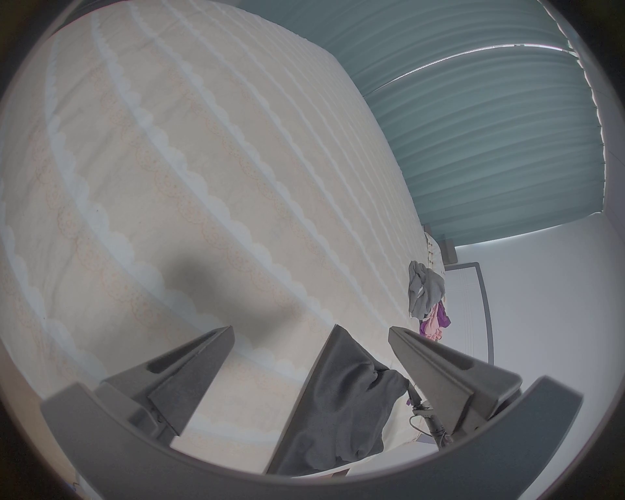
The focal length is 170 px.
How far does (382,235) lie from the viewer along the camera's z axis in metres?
0.41

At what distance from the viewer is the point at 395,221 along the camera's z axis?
0.54 m

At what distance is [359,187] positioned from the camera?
1.165 feet

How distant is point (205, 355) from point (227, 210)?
11.6 centimetres

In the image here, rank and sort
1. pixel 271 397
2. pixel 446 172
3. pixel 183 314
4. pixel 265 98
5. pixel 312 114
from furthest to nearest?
pixel 446 172, pixel 312 114, pixel 265 98, pixel 271 397, pixel 183 314

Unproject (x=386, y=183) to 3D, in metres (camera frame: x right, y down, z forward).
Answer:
(0.275, -0.248, 0.565)

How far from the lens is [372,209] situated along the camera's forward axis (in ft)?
1.27

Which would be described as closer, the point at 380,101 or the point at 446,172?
the point at 380,101

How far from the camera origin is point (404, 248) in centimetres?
57.4

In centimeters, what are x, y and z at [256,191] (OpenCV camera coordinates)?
(-5.6, -6.1, 16.3)

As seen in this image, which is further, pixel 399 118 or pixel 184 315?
pixel 399 118

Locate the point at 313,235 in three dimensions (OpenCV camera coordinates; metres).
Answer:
(0.002, -0.020, 0.216)

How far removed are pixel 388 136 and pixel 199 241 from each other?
1.57 meters

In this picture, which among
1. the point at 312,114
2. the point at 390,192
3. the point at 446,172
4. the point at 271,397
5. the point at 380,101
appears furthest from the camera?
the point at 446,172

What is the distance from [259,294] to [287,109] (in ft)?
0.90

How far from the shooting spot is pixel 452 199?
1.24 metres

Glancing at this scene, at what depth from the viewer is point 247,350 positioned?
12.8cm

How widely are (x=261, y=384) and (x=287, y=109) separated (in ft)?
1.19

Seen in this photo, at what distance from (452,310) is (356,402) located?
1391 mm

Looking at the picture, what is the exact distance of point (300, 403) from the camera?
0.479ft

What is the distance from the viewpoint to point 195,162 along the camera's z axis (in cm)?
11.9

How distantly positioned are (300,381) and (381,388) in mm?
206

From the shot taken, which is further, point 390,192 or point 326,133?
point 390,192
